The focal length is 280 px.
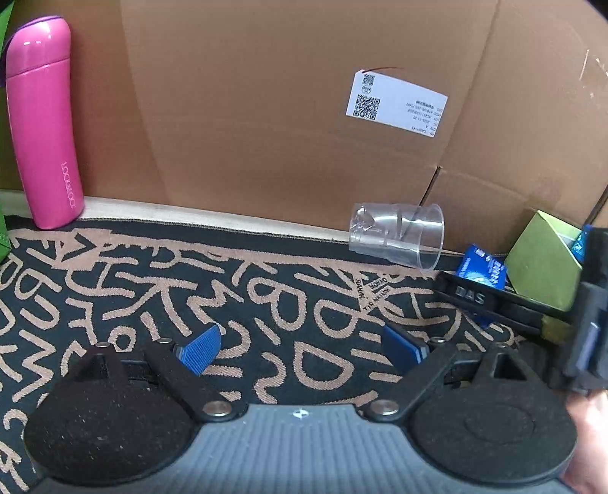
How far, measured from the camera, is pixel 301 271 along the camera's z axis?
0.22 meters

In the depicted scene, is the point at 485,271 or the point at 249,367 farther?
the point at 485,271

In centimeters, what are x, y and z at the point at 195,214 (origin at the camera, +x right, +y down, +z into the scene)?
(-9.7, -4.1, 24.9)

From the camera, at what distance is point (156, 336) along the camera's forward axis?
6.11 inches

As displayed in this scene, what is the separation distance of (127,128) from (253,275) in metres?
0.17

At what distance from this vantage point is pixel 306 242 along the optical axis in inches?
9.87

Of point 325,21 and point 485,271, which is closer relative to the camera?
point 325,21

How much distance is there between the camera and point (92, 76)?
0.499 feet

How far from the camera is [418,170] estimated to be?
229 mm

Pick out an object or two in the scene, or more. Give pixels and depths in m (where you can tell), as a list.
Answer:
- patterned mat [265, 303]: 0.193 m
- pink bottle [43, 125]

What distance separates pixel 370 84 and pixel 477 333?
0.735 feet

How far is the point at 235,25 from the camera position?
0.14 m

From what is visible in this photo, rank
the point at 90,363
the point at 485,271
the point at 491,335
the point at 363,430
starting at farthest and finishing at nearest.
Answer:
the point at 485,271 > the point at 491,335 > the point at 90,363 > the point at 363,430

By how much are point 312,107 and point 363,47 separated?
62mm

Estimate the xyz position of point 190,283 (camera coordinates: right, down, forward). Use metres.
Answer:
(-0.077, 0.018, 0.189)

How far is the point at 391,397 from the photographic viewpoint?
6.3 centimetres

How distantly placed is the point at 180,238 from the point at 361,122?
0.17 m

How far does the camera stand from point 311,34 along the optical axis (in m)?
0.15
